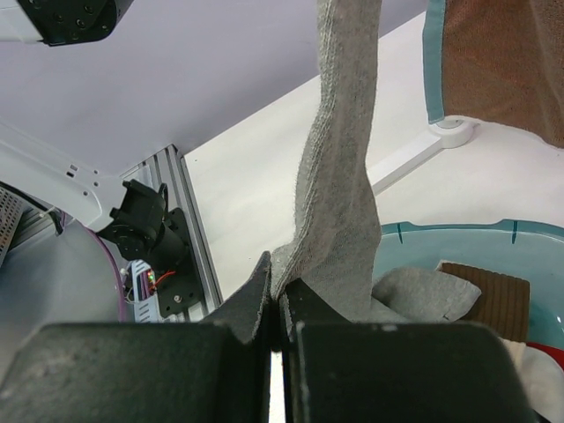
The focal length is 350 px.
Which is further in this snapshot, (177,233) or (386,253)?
(177,233)

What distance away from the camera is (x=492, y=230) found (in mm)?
314

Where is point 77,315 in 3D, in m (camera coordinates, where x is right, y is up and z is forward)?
(-0.344, -0.175, 0.580)

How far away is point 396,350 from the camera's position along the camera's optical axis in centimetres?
3.2

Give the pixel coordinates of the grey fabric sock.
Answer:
(339, 176)

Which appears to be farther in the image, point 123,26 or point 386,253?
point 123,26

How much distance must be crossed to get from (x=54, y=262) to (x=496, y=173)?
2.603 feet

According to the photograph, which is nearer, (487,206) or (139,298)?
(487,206)

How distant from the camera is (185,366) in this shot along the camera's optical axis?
0.103ft

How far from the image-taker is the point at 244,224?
55.3 cm

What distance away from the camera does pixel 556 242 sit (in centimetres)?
28.7

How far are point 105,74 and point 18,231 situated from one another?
1.502 ft

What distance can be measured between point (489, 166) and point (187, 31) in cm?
56.1

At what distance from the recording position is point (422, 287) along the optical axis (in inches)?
13.72

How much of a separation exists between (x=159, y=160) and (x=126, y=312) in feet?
1.128

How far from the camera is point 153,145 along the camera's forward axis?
2.532 ft

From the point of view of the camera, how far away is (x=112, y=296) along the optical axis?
22.66 inches

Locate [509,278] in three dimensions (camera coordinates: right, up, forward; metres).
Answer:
(0.217, -0.063, 0.322)
